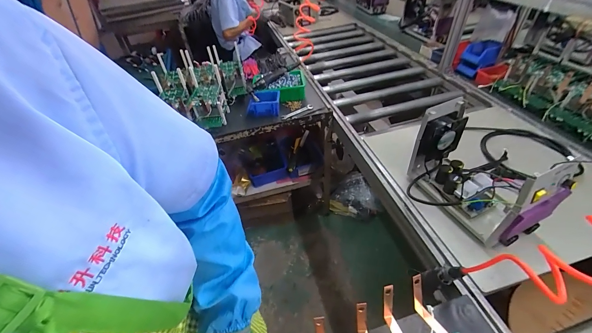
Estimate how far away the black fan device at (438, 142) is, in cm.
75.9
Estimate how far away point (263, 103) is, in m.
1.121
